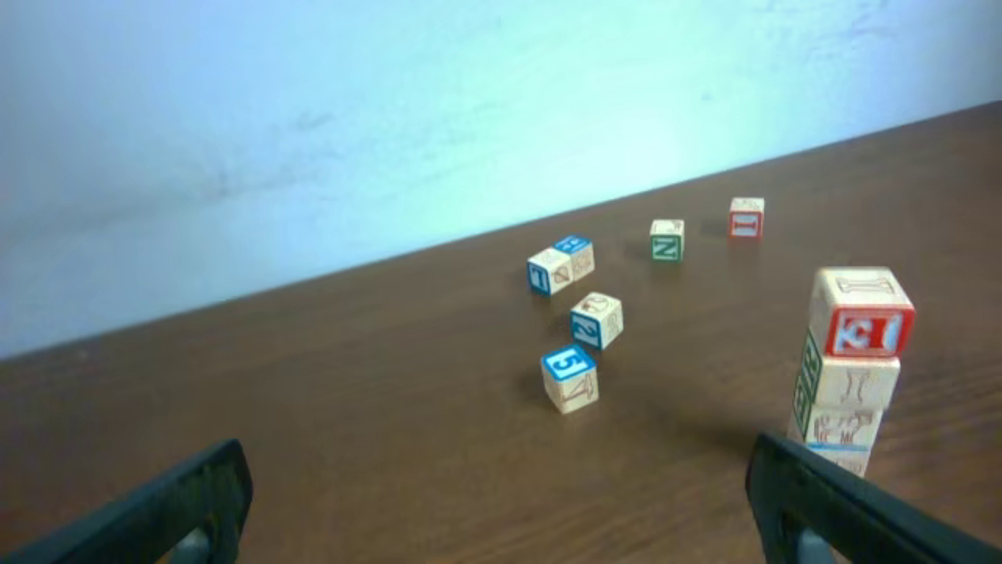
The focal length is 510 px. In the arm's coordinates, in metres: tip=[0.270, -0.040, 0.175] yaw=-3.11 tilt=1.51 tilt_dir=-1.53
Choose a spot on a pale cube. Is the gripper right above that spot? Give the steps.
Pale cube: at (597, 314)
Going straight down, the gripper lands: below the picture
Offset right in the picture ≈ 0.048 m
Offset up in the picture ≈ 0.268 m
Picture right, in the arm's axes = (cos(yaw), sin(yaw)) = (cos(-3.11), sin(-3.11)) = (-1.000, -0.032)
Picture up, in the arm's axes = (-sin(yaw), cos(yaw)) = (0.032, -1.000)
Move = offset right × picture right + offset up × picture up = 0.048 × (-1.000, -0.032) + 0.268 × (0.032, -1.000) = (-0.039, -0.270) m
Goal = tip + move = (0.270, -0.040) + (-0.039, -0.270) = (0.231, -0.310) m
Length of the move = √((-0.039)² + (-0.270)²) = 0.273 m
Lined up (within 0.02 m)? 0.273 ≥ 0.02, so no
